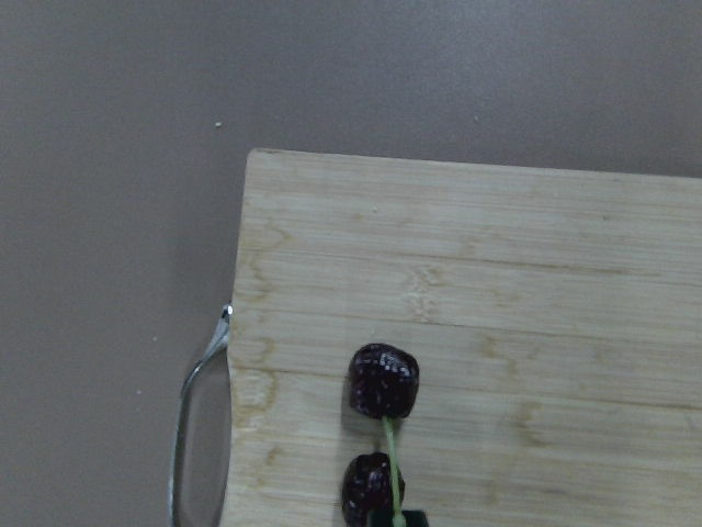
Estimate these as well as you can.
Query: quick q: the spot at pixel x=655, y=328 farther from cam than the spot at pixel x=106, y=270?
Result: Nope.
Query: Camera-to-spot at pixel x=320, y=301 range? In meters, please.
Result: The spot at pixel x=320, y=301 sits 0.193 m from the camera.
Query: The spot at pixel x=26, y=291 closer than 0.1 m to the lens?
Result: Nope.
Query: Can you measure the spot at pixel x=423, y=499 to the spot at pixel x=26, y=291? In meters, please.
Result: The segment joining the spot at pixel x=423, y=499 and the spot at pixel x=26, y=291 has a length of 0.184 m.
